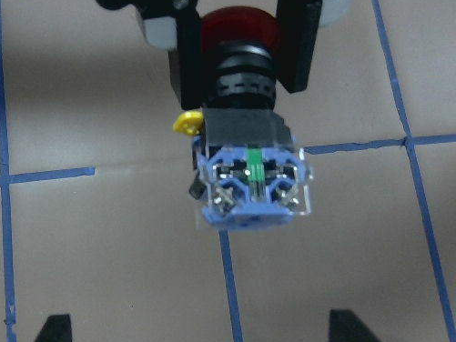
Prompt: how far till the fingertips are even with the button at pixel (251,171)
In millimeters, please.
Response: For the fingertips to be even with the button at pixel (251,171), the arm must advance 21 millimeters.

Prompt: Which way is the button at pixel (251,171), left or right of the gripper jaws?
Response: To line up with the button at pixel (251,171), the gripper must shift right.

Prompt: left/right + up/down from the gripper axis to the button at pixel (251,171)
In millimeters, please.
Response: To line the gripper up with the button at pixel (251,171) in its own frame, it should move 23 millimeters to the right and 57 millimeters up.

